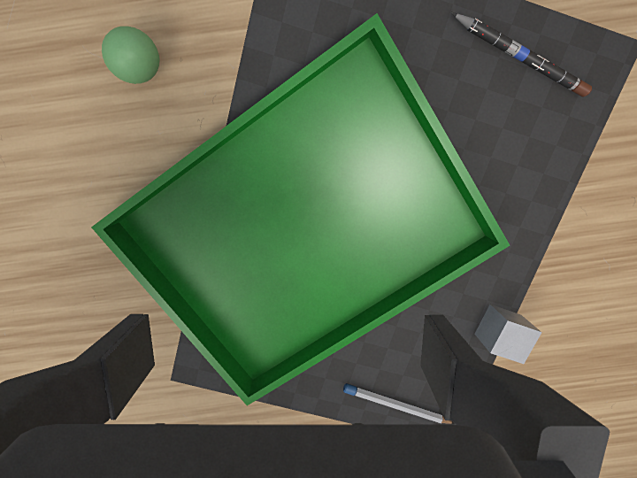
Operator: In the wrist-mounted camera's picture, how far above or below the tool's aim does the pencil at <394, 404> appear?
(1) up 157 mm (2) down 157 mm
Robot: (2)
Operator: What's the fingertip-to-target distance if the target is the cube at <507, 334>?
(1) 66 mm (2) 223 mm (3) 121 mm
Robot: (2)
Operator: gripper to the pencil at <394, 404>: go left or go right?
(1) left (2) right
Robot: (2)
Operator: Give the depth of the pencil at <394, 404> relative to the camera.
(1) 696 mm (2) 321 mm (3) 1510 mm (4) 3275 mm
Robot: (2)
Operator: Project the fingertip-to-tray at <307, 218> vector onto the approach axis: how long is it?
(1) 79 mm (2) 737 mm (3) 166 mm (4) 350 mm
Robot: (3)
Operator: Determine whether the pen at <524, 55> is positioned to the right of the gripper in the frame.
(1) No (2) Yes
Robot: (2)
